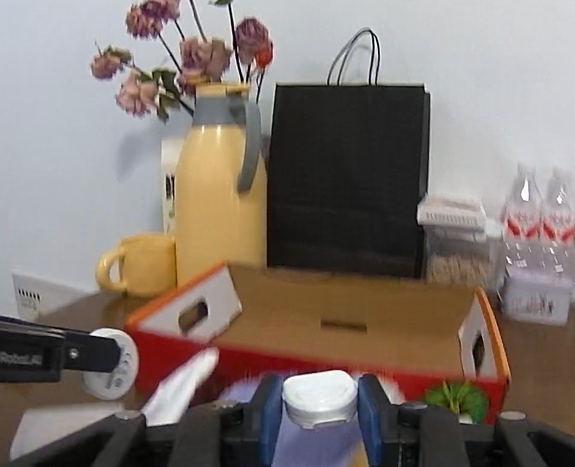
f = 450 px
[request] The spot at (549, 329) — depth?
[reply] Approx. 553 millimetres.
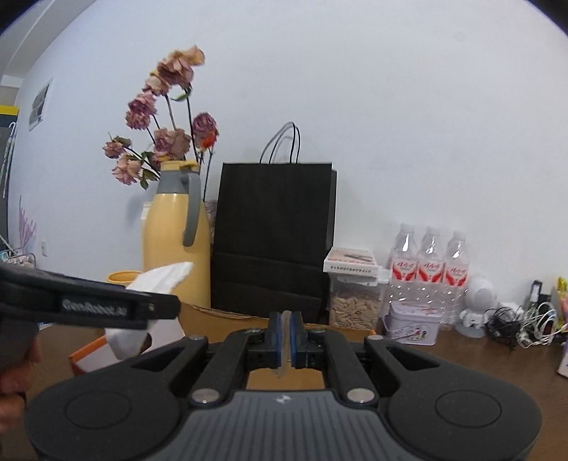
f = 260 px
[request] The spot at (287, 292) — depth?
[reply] Approx. 540 millimetres.
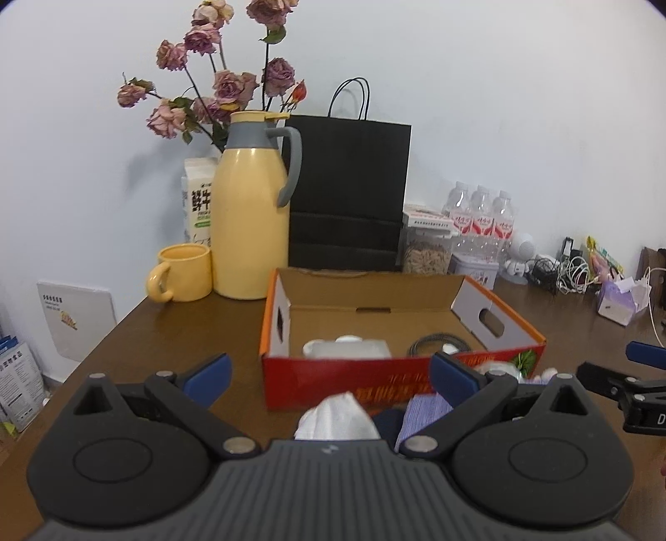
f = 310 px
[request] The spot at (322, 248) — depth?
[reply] Approx. 641 millimetres.
